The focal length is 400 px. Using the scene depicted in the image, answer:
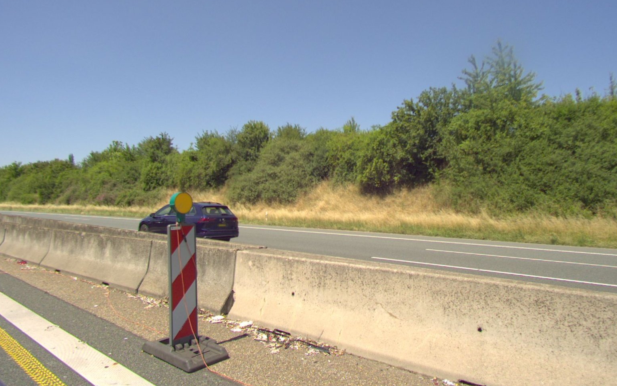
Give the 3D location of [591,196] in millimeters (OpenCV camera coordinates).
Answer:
(14039, 149, 19693)

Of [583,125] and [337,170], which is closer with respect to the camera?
[583,125]

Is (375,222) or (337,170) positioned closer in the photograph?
(375,222)

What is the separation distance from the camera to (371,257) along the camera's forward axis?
11.5 meters

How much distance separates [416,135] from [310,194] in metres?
10.7

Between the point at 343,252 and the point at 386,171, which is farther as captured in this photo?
the point at 386,171

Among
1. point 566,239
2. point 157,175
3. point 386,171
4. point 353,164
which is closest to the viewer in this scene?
point 566,239

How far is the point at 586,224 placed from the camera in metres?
18.0

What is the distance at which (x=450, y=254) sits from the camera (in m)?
12.6

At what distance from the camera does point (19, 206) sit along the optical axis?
261ft

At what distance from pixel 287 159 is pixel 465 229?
21.4 metres

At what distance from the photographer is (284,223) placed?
35.2ft

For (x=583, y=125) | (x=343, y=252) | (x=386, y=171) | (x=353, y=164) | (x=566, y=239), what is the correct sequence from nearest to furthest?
(x=343, y=252)
(x=566, y=239)
(x=583, y=125)
(x=386, y=171)
(x=353, y=164)

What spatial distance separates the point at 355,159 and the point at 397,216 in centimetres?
1143

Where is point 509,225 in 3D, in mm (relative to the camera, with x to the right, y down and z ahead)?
(9720, 1539, 19297)

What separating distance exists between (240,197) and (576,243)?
28.1m

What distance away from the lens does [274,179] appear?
37.4 metres

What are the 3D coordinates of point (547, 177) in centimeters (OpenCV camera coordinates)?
(1275, -83, 2121)

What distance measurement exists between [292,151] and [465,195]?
63.8ft

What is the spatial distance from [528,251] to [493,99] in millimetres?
14942

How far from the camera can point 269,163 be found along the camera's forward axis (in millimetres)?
38406

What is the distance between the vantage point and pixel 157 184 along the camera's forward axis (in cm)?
5344

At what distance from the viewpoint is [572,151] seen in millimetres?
22216
